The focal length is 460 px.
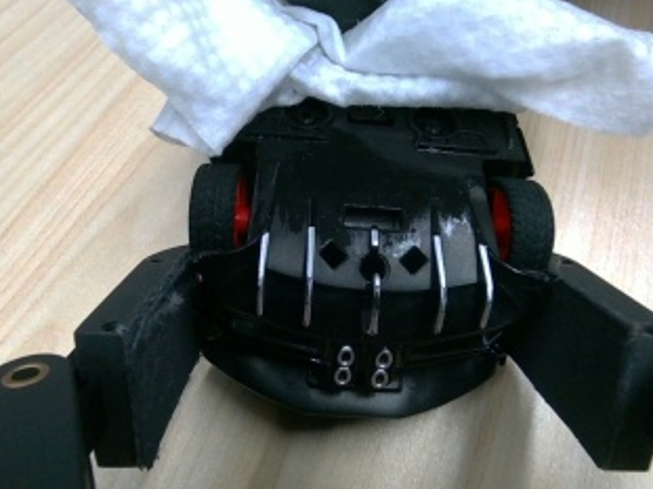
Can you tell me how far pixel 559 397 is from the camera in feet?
0.257

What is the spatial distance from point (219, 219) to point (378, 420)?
5.9cm

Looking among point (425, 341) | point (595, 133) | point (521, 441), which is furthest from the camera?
point (595, 133)

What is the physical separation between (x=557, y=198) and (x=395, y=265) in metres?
0.080

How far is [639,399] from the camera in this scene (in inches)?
2.54

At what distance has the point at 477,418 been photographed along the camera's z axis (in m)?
0.102

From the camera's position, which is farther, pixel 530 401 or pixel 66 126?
pixel 66 126

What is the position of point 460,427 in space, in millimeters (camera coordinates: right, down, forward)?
(29, 40, 101)

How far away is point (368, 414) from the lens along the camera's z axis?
0.081 metres

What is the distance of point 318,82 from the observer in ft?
0.281

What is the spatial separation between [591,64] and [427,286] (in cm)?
5.3

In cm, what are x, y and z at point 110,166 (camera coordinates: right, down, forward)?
(-6.8, -2.4, 14.1)

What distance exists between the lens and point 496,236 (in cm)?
8.1

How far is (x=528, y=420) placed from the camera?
0.331ft

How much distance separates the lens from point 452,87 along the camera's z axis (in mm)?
84

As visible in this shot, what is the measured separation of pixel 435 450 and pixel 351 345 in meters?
0.042

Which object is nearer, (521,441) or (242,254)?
(242,254)

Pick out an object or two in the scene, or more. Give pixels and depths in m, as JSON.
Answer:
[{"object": "toy car", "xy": [372, 252], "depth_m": 0.072}]
